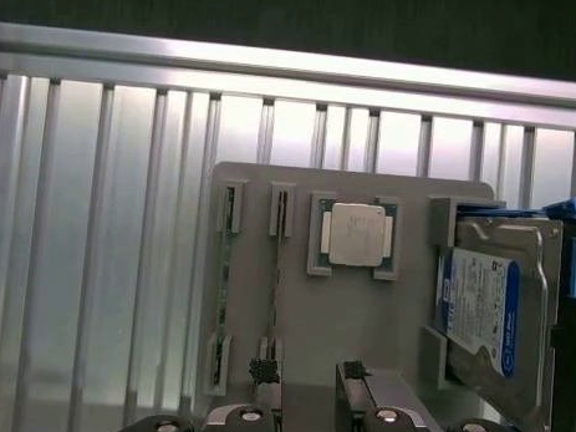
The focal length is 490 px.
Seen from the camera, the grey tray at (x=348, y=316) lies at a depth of 35.8 cm.
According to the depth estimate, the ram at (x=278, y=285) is 35.5 cm from the camera.
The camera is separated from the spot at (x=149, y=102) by 35.9 cm.
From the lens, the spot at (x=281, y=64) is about 36.1 cm away.
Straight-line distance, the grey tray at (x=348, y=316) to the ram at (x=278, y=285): 5.6 cm.
